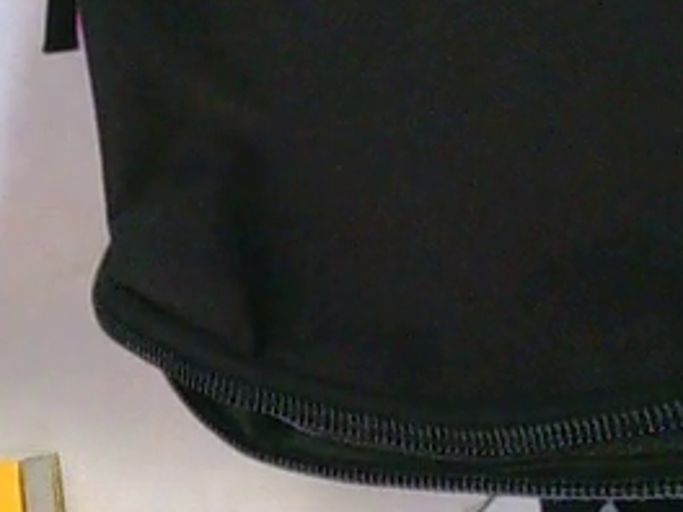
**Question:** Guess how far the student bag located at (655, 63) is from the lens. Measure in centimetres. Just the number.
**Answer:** 18.7

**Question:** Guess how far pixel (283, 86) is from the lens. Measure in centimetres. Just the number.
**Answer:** 23.7

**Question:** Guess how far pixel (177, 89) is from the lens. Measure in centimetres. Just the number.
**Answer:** 25.4

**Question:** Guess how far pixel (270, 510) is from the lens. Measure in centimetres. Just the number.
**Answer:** 26.7

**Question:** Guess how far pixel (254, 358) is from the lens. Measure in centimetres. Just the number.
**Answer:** 23.0

